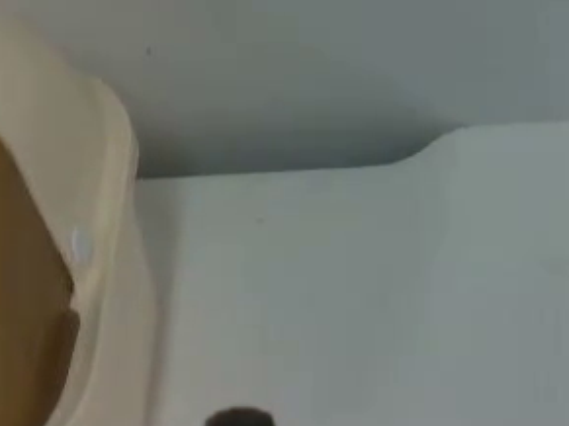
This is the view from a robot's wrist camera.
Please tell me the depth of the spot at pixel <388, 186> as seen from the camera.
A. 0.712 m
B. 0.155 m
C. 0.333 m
A.
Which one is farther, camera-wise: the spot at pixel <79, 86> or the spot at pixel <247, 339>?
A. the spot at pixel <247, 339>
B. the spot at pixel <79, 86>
A.
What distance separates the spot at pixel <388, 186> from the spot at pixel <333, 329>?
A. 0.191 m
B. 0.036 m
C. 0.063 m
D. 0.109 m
D.
